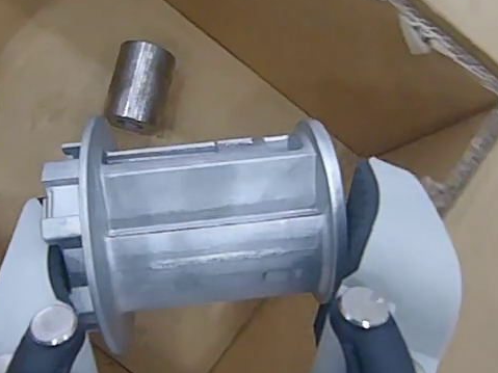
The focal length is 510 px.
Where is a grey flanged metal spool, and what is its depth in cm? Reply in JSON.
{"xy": [195, 216], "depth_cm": 10.6}
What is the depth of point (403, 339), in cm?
8.0
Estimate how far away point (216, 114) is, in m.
0.355
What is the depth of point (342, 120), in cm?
33.5
